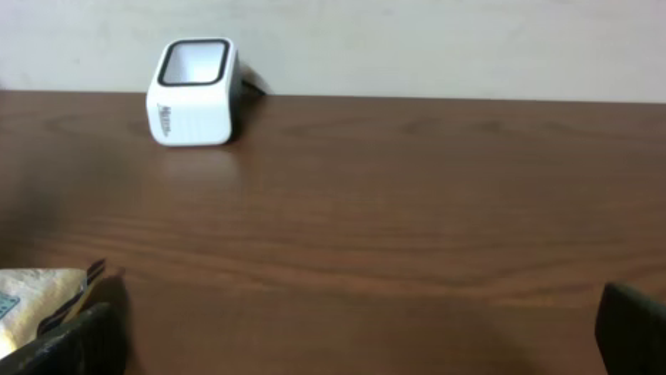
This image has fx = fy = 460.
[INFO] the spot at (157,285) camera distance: 33.7 cm.
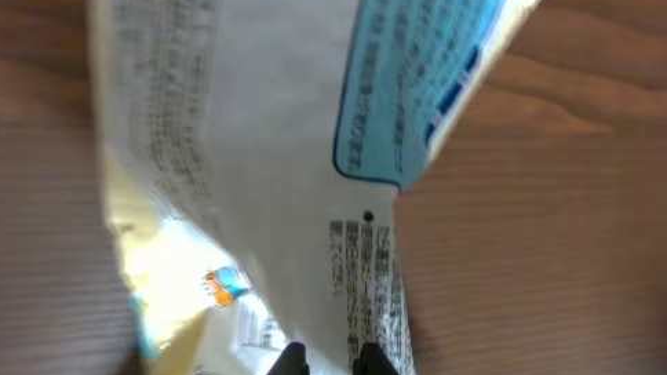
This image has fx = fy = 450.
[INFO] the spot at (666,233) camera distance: 23.7 cm.
